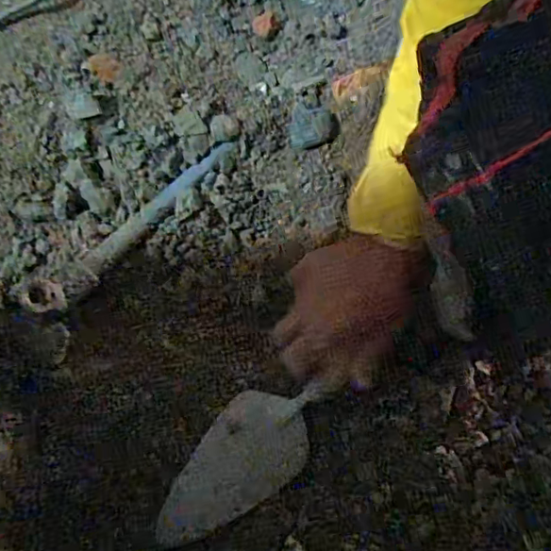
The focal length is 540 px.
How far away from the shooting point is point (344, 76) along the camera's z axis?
1.694 ft

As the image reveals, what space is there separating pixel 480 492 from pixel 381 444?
0.339 feet

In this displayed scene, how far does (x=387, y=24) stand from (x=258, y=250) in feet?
0.81

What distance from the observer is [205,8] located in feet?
1.90

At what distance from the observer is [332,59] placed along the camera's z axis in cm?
52.6

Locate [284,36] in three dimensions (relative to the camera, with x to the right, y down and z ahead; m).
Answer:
(0.009, -0.253, 0.570)

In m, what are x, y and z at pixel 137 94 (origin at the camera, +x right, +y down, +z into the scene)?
(-0.137, -0.179, 0.534)

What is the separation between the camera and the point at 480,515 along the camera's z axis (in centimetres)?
51.2

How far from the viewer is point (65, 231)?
52.3 cm

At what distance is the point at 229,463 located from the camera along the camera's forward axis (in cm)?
52.1

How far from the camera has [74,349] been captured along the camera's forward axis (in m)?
0.51

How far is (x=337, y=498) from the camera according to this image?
1.688 feet

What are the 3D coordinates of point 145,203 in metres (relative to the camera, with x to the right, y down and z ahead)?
(-0.125, -0.070, 0.519)

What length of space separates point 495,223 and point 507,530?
0.29 meters

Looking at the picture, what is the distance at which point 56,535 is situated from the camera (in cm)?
47.2

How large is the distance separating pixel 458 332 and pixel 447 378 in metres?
0.05

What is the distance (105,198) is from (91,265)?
71 mm

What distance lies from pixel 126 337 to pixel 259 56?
0.32 metres
